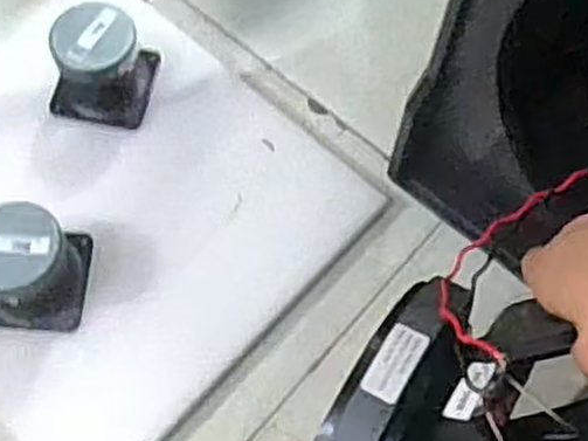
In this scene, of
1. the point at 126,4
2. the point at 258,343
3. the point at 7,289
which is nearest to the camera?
the point at 7,289

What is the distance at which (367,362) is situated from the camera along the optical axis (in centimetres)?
43.5

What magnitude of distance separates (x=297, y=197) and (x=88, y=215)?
0.197m

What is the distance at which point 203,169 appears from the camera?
33.24 inches

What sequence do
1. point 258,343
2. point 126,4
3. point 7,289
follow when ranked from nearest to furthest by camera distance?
point 7,289
point 258,343
point 126,4

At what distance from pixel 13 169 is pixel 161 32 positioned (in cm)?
20.4

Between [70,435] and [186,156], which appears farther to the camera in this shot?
[186,156]

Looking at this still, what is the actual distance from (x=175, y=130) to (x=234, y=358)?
0.745 feet

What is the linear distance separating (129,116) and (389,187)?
26.6cm

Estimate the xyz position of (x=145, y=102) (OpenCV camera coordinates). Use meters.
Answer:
(-0.148, -0.118, 0.876)

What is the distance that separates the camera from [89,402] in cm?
78.2

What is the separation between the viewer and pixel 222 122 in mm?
868

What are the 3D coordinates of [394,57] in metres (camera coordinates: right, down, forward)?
(0.108, -0.174, 0.942)

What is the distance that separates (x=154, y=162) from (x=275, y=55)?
18.9cm

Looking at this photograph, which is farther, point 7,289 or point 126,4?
point 126,4

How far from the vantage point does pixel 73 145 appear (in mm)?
856

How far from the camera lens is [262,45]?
944 mm

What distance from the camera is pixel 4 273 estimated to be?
2.372 ft

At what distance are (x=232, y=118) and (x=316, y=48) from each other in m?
0.140

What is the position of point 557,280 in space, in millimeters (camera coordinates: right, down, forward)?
(118, 27, 400)

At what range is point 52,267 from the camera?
73.3cm

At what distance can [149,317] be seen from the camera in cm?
80.6
